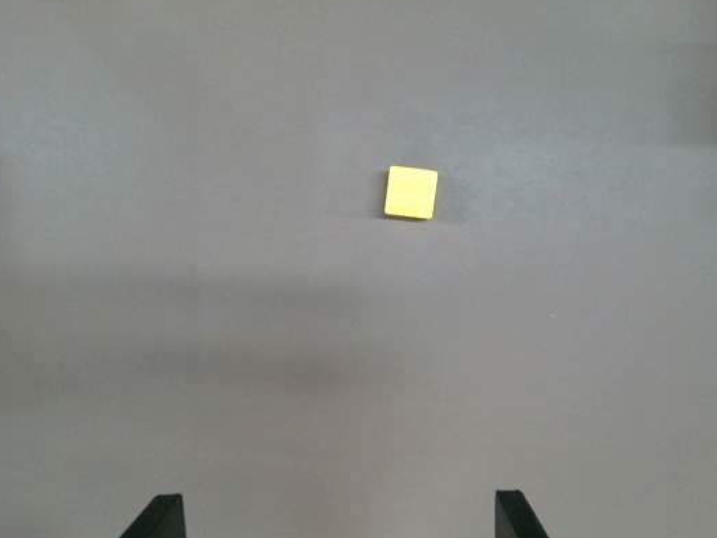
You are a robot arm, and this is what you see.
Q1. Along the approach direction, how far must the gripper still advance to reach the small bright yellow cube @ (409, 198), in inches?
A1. The small bright yellow cube @ (409, 198): 15.7 inches.

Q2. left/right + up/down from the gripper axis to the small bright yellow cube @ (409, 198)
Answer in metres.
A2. Shift 0.050 metres to the right and 0.130 metres up.

